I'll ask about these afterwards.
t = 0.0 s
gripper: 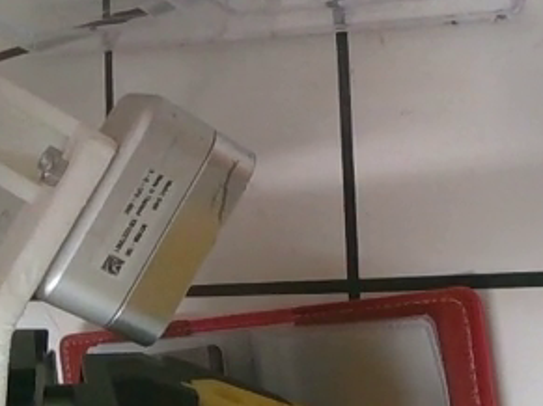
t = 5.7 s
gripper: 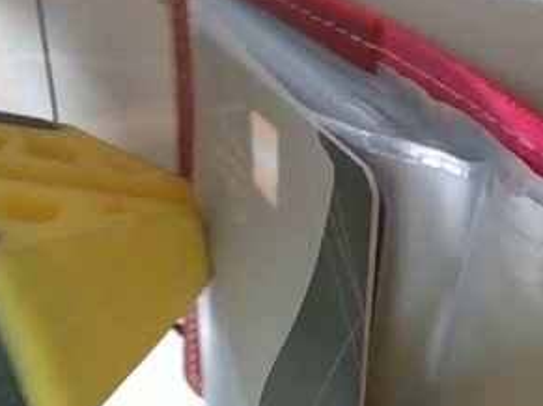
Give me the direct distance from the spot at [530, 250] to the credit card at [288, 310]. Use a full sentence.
The distance separating the spot at [530, 250] and the credit card at [288, 310] is roughly 45 mm.
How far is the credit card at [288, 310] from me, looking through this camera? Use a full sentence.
From where the picture was taken, the credit card at [288, 310] is about 111 mm away.
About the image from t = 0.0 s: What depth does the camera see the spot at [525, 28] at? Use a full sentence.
The camera is separated from the spot at [525, 28] by 186 mm.
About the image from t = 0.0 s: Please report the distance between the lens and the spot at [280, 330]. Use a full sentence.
The distance between the lens and the spot at [280, 330] is 225 mm.
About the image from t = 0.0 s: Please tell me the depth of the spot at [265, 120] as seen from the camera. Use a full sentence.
The spot at [265, 120] is at a depth of 234 mm.
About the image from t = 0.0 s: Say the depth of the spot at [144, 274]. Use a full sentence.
From the lens, the spot at [144, 274] is about 132 mm away.
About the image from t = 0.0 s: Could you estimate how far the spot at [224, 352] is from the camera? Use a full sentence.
The spot at [224, 352] lies at roughly 236 mm from the camera.
